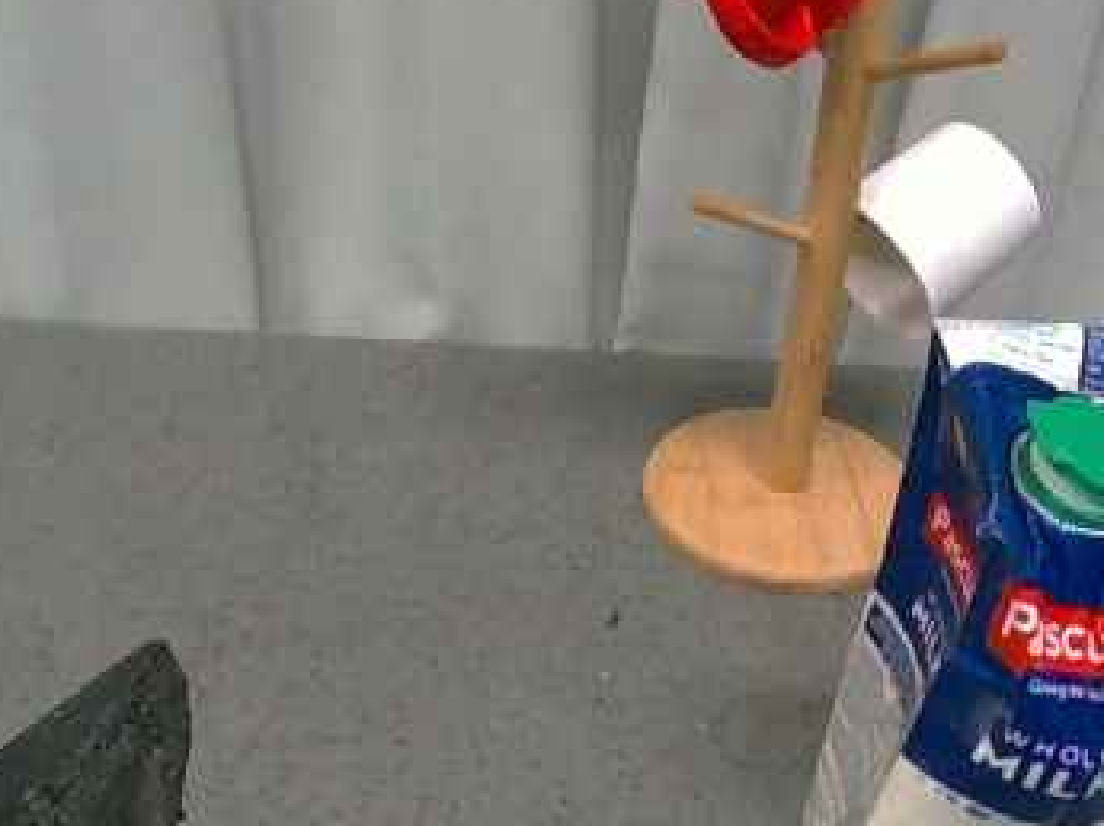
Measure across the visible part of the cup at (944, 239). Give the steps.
Actual size ~ 6.3 cm
Edge pixels: (877, 170), (984, 280)
Size in the image = sqrt((984 - 877)**2 + (280 - 170)**2) = 153 px
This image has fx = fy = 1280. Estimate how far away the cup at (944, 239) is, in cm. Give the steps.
Distance = focal length * actual size / size in the image = 1280 * 6.3 / 153 = 52.7 cm
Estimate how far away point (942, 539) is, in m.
0.335
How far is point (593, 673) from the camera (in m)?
0.496
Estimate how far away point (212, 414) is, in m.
0.632
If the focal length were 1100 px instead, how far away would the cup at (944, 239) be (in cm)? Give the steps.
Distance = focal length * actual size / size in the image = 1100 * 6.3 / 153 = 45.3 cm
